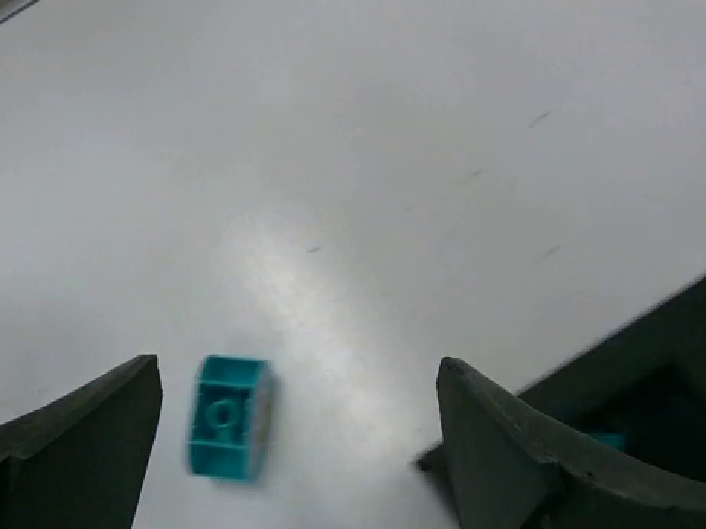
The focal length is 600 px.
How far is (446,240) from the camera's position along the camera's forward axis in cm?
35.2

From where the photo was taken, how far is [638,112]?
0.368m

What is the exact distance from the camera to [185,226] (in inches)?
14.54

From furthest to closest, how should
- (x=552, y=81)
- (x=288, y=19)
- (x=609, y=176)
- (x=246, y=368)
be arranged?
(x=288, y=19)
(x=552, y=81)
(x=609, y=176)
(x=246, y=368)

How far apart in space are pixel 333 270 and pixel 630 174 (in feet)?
0.592

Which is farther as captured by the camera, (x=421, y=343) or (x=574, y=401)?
(x=421, y=343)

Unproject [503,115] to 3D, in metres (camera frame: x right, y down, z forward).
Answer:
(0.092, -0.091, 0.375)

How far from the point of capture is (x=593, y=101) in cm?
37.3

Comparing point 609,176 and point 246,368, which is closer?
point 246,368

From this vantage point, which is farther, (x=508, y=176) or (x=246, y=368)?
(x=508, y=176)

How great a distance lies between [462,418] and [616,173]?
27.9 cm

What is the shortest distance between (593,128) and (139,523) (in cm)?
34.6

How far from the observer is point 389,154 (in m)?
0.373

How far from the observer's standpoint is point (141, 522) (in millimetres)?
313

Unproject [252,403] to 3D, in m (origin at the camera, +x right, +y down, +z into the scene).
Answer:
(-0.050, 0.069, 0.290)

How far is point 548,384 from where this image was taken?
196mm

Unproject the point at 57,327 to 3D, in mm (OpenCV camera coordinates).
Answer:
(-181, 38, 355)

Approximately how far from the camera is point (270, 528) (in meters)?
0.307

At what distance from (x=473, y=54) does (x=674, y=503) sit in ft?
1.208

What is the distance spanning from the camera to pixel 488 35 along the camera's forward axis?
396mm

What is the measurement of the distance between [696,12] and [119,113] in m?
0.375

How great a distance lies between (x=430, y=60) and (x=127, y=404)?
32.9 cm

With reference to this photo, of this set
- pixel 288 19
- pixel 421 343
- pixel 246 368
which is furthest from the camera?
pixel 288 19
